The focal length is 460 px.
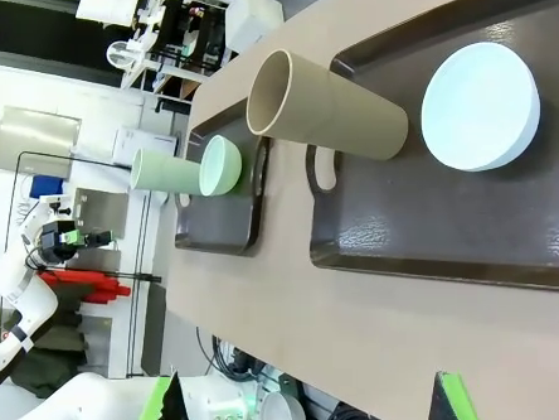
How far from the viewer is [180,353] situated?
3.554m

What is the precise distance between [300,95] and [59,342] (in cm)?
407.5

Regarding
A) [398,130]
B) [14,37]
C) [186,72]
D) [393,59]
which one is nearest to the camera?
[398,130]

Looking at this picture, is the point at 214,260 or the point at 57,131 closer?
the point at 214,260

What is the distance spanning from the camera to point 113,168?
426.0cm

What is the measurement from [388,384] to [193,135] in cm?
79.2

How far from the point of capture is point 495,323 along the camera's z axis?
360mm

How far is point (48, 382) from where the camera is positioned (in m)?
3.543

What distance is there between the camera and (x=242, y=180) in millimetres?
832

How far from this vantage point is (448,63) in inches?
14.91

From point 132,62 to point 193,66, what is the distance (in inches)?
17.24

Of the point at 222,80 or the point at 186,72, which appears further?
the point at 186,72

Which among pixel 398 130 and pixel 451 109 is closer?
pixel 451 109

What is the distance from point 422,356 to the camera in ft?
1.388

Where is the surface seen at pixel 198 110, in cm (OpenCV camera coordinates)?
(-20.7, -25.6, 114.5)

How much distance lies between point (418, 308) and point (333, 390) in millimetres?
170

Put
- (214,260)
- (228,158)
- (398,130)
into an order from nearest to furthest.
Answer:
1. (398,130)
2. (228,158)
3. (214,260)

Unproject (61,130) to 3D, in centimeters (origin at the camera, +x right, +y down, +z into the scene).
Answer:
(-205.6, -78.2, 396.2)

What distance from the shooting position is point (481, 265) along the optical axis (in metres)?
0.377

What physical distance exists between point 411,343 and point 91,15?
310.4cm

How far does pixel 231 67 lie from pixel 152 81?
9.866 feet

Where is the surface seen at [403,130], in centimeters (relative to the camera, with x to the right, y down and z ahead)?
(13.4, -8.8, 48.2)

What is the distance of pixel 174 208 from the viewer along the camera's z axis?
429.1cm
